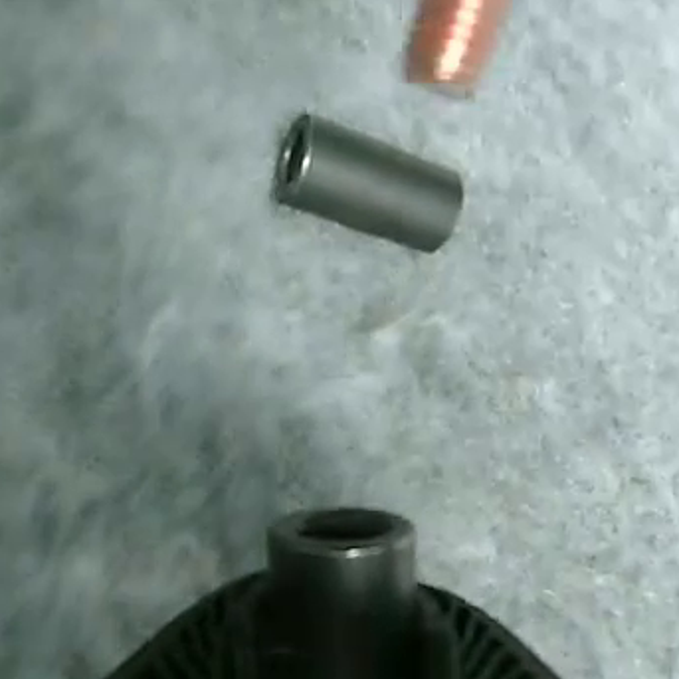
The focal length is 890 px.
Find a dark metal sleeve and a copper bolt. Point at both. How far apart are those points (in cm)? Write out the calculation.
Dark metal sleeve: at (341, 175), depth ≈ 15.9 cm
Copper bolt: at (464, 4), depth ≈ 8.7 cm
Difference across the image ≈ 1.7 cm
Depth difference = 15.9 − 8.7 = 7.2 cm
Total distance = √(difference across the image² + depth difference²) = √(1.7² + 7.2²) = 7.4 cm
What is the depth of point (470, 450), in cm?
16.9
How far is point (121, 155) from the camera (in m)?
0.151
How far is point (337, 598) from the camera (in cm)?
10.7
